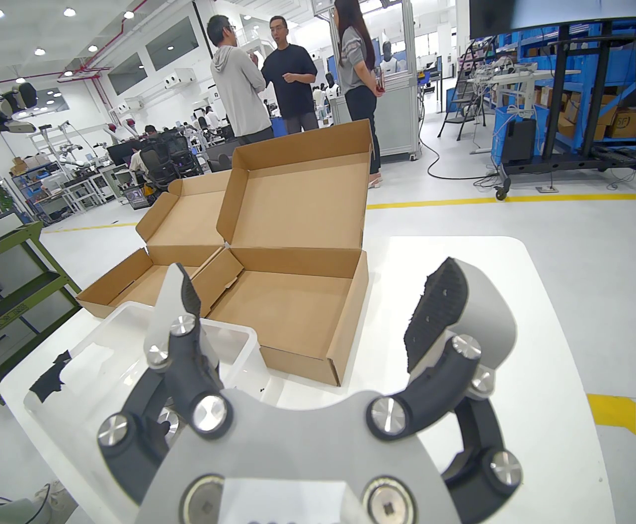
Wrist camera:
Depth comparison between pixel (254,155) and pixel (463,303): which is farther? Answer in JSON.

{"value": "pixel (254,155)"}

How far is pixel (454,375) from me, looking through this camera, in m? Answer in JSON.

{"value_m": 0.065}

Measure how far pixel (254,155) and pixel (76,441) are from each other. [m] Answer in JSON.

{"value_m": 0.610}

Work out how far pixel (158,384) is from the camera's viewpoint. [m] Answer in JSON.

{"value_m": 0.076}

